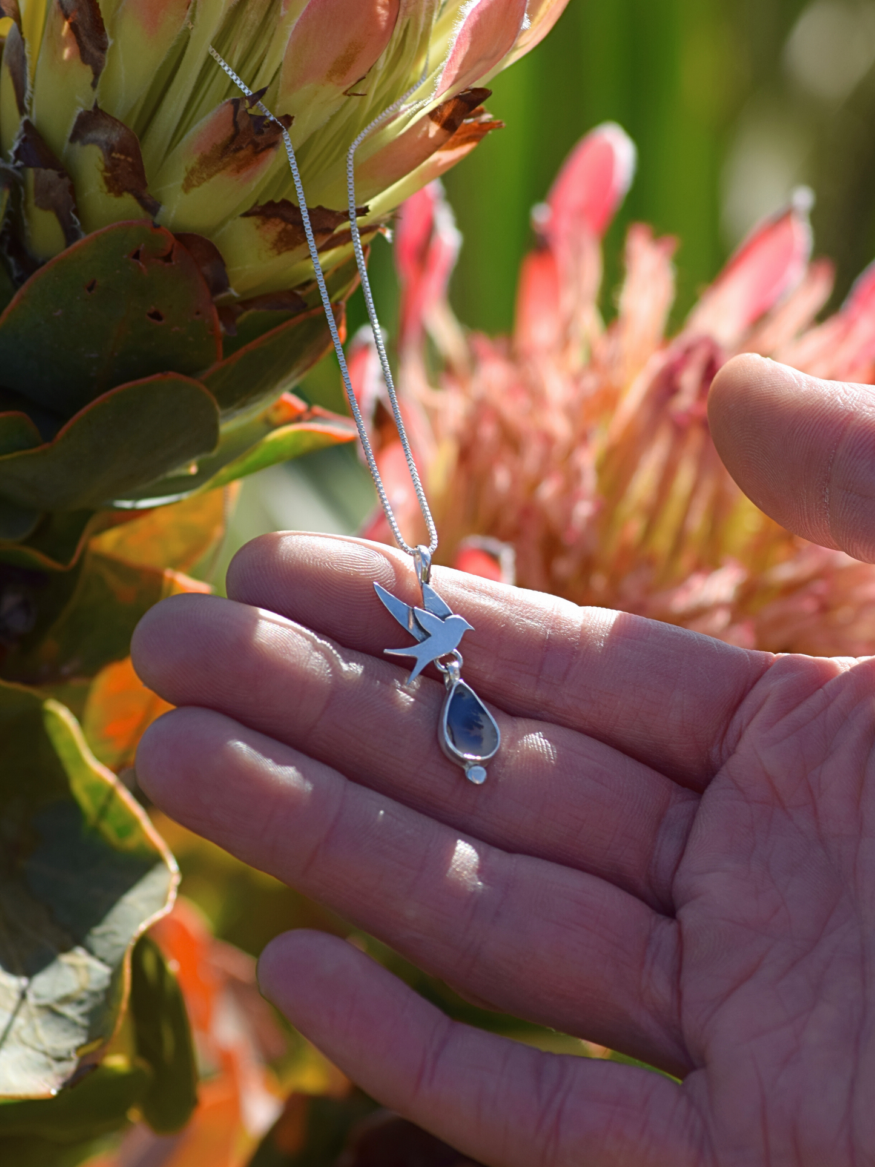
Using depth, how far is the silver bird charm located at (462, 700) from the silver jewelry located at (430, 618)?
1.2 centimetres
Checking: how far is the silver jewelry located at (430, 618) from my camera right now?
22.2 centimetres
Does the teardrop stone pendant located at (468, 732) fall at a range of less than 40 centimetres from the camera? Yes or no?
yes
